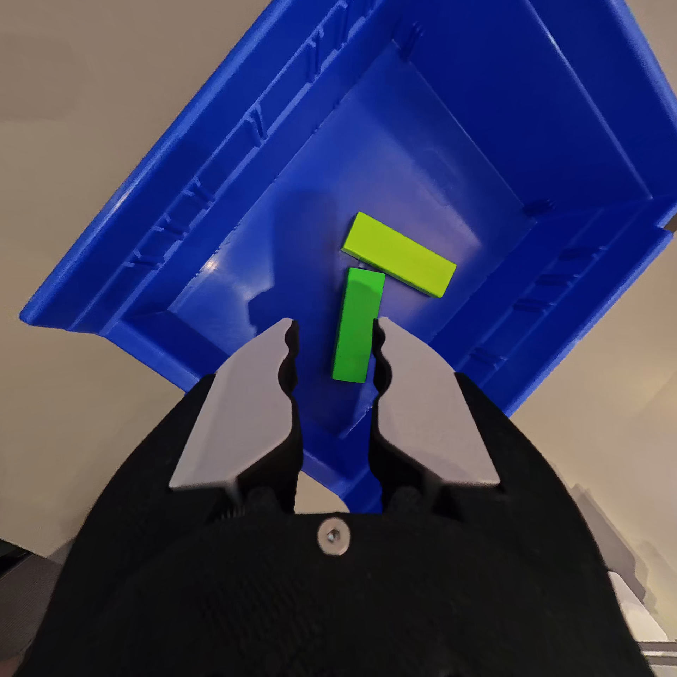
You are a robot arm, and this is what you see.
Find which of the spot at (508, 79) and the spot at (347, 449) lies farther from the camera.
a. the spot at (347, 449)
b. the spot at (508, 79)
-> a
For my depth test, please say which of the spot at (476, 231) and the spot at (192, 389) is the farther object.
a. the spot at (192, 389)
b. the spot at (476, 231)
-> b
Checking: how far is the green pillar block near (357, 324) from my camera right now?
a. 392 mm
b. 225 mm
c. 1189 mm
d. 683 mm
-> b
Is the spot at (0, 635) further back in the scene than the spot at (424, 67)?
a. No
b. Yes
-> b
